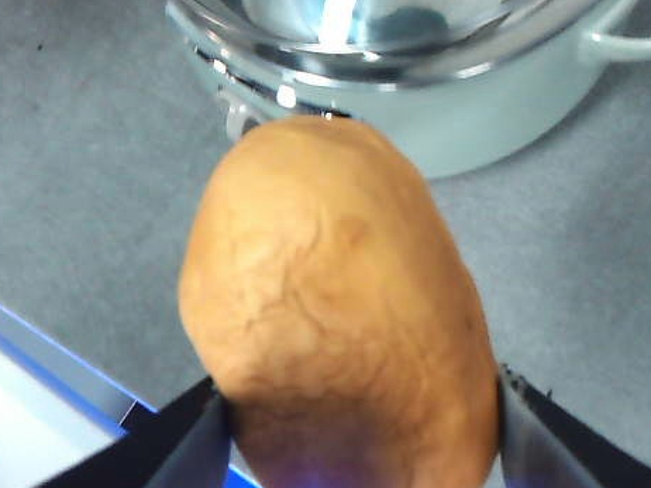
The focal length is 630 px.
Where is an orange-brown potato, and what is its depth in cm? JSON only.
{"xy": [330, 308], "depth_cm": 10.2}
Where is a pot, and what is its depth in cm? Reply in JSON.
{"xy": [465, 68], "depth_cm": 24.7}
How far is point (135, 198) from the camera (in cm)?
40.1
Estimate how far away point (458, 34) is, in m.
0.265
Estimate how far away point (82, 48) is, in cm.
42.2
